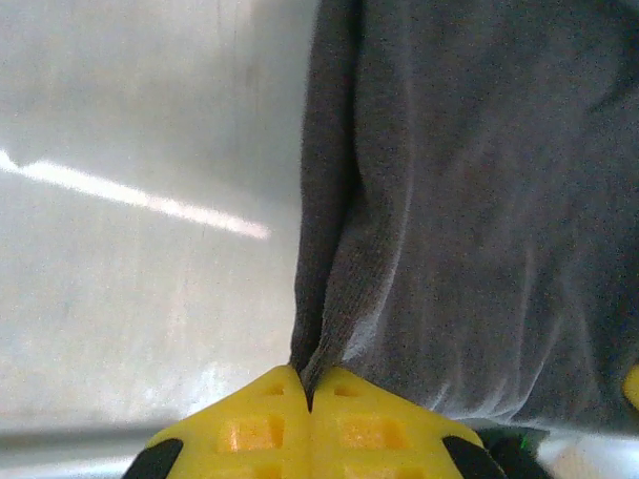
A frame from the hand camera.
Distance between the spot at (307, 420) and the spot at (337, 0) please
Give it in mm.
about 111 mm

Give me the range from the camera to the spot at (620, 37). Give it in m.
about 0.167 m

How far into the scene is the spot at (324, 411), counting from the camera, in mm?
about 71 mm

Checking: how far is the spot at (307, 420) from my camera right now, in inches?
about 2.7 in

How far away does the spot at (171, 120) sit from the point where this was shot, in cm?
about 11.9 cm

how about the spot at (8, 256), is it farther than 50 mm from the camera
yes

